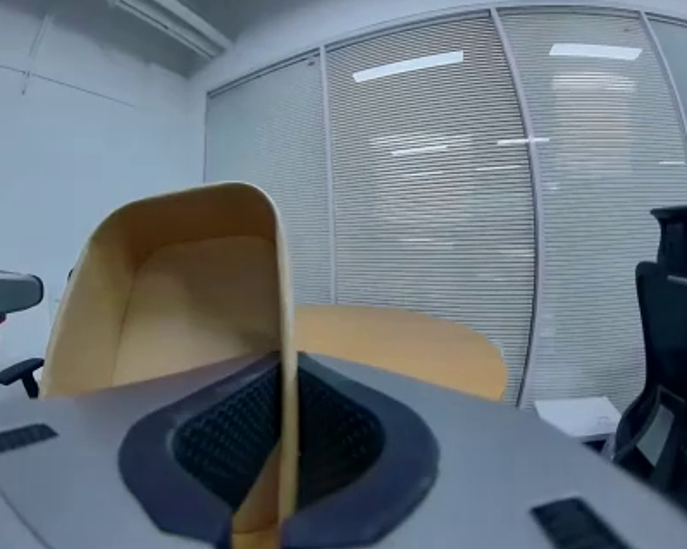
Operator: Is it point (309, 339) or point (377, 148) that's farther from the camera?
Robot: Point (377, 148).
Operator: i need the depth for point (462, 320)
Robot: Roughly 1.4 meters.
Operator: Is the distance from the camera to point (302, 35) greater than the distance to point (309, 389)?
Robot: Yep.
Operator: Please tell me the depth of point (379, 203) as seen from the camera.
Robot: Roughly 1.4 meters.
Operator: What's the camera's distance to point (441, 24)?
Robot: Roughly 1.1 meters.
Operator: What's the length of the vector from point (377, 148) to point (462, 320)?
Robot: Roughly 1.0 meters.
